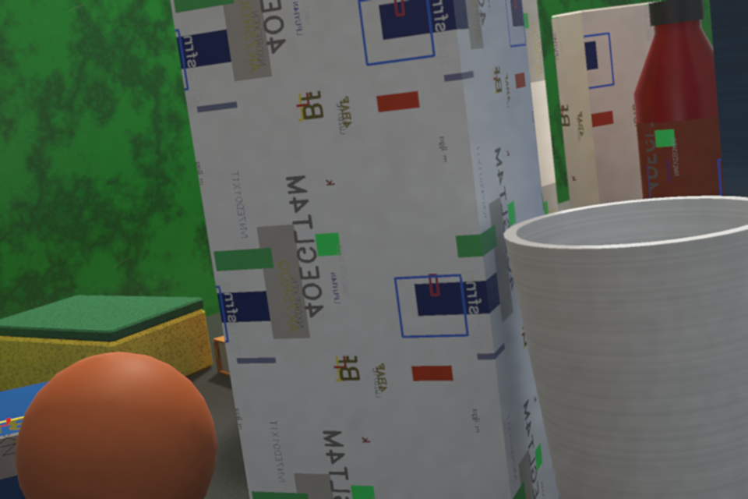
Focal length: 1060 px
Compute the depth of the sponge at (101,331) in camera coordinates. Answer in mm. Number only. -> 530
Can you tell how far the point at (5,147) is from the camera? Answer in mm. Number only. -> 939
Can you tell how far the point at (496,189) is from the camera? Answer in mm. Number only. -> 283
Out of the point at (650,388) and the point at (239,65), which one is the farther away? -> point at (239,65)
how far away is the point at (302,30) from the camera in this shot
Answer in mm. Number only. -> 274
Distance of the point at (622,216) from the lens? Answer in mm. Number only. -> 288
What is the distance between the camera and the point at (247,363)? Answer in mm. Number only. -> 302
